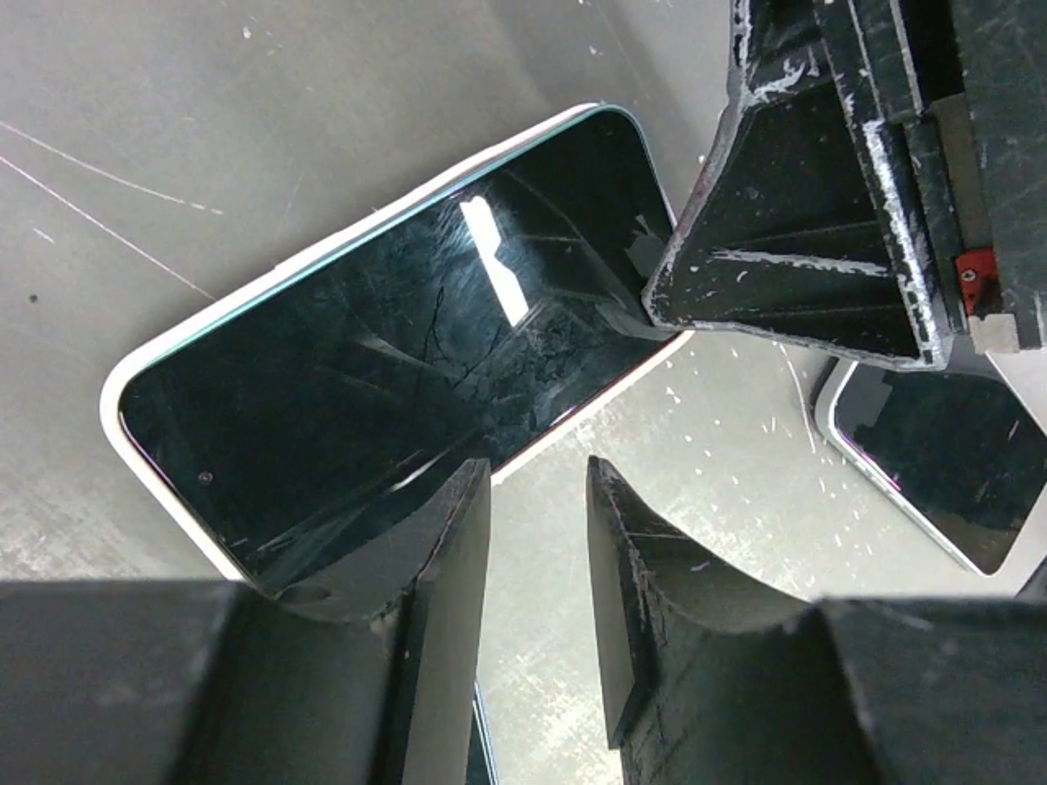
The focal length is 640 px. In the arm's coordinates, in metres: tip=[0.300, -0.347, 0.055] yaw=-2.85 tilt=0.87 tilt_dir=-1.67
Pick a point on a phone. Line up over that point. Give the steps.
Phone: at (946, 440)
Spot straight below the gripper: (496, 456)
Gap right in the image ≈ 0.196 m
Gap up in the image ≈ -0.011 m, ignoring height (the point only appears above the landing spot because of the viewpoint)
Image right, in the arm's axes = (cos(yaw), sin(yaw)) = (cos(-2.85), sin(-2.85)) = (-0.958, -0.287)
Image up, in the arm's axes = (-sin(yaw), cos(yaw)) = (0.287, -0.958)
Move = gap right * image right + gap up * image up = 0.196 * (-0.958, -0.287) + (-0.011) * (0.287, -0.958) = (-0.191, -0.046) m
New position = tip + move = (0.300, -0.347) + (-0.191, -0.046) = (0.109, -0.393) m
Distance to move = sqrt((-0.191)^2 + (-0.046)^2) = 0.196 m
Lined up before moving (within 0.02 m)? 0.196 >= 0.02, so no
